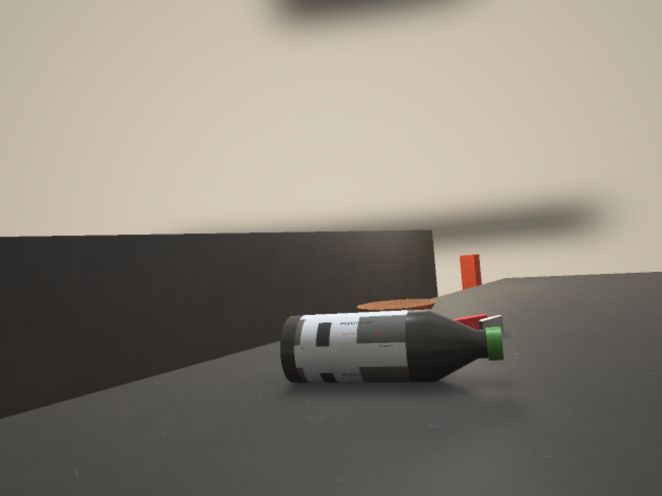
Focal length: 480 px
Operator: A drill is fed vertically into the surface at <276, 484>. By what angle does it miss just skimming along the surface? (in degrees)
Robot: 90
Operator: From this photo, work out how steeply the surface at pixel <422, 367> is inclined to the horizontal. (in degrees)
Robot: 66
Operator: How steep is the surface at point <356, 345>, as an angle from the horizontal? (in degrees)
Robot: 76
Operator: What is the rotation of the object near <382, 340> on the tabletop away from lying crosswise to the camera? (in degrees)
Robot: 17
